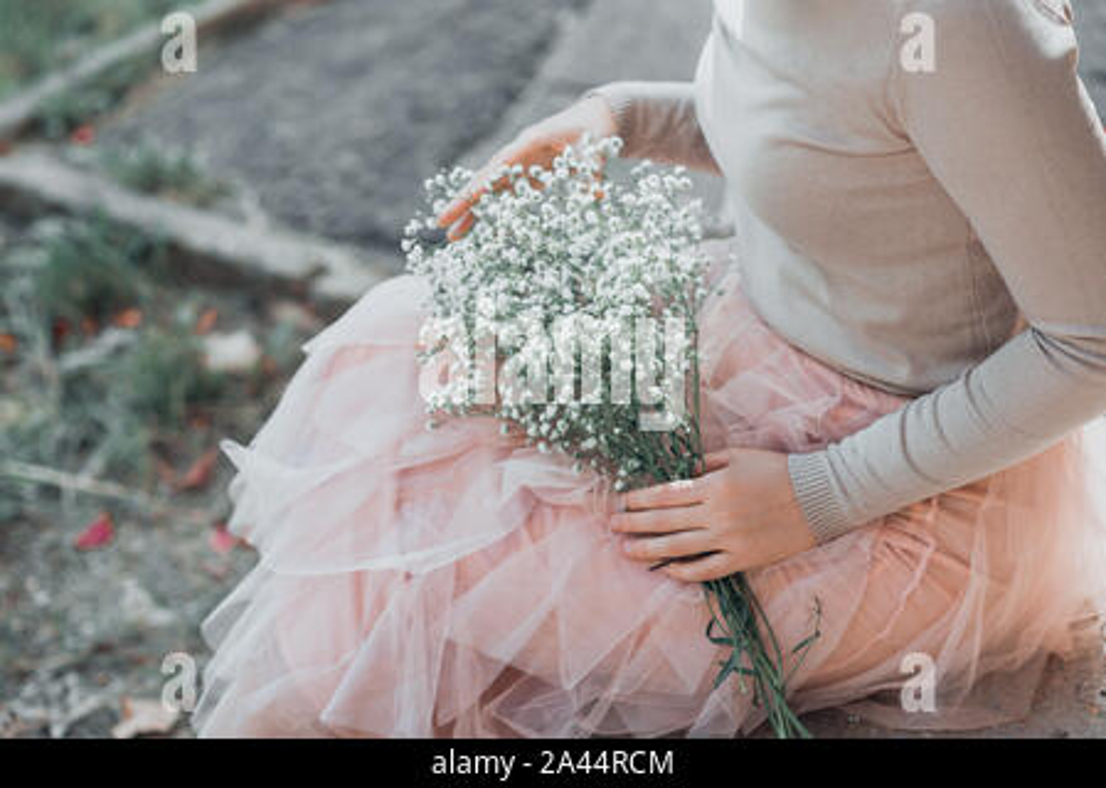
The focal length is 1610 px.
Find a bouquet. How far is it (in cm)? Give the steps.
Position in the image: (587, 345)
Endpoints: (498, 173), (794, 735)
Span in the image = sqrt((794 - 498)**2 + (735 - 173)**2) = 635 px
Real span ~ 51.0 cm
Depth = focal length * real span / span in the image = 1610 * 51.0 / 635 = 129.3 cm
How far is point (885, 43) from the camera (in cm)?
117.4
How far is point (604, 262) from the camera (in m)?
1.28
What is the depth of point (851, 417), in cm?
135.2
